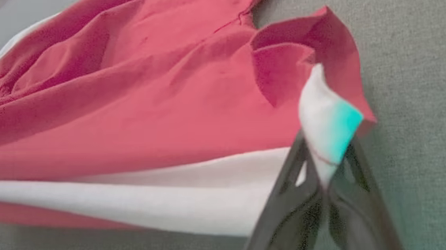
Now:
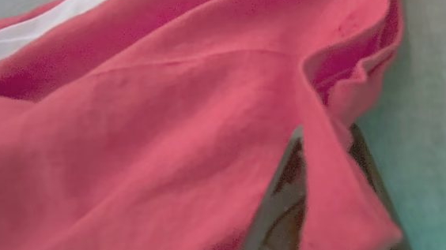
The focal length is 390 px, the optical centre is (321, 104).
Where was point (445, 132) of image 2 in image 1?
[413, 10]
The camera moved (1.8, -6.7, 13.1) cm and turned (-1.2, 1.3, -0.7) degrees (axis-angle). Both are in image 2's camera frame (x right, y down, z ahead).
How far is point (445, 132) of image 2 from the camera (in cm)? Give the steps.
Match in image 1: (413, 10)
Lens distortion: small
Without the rotation = (413, 10) rotated by (1.2, -1.3, 0.7) degrees = (405, 3)
Parallax in y = 3 − 132 = -129 px
Pixels from centre = 3 − 104 = -101 px
Depth = (focal length × move down − pixels from centre × move ahead) ÷ parallax = (390 × (-6.7) − (-101) × 13.1) ÷ (-129) = (-2613 − (-1323.1)) ÷ (-129) = -1289.9 ÷ (-129) = 10.0 cm
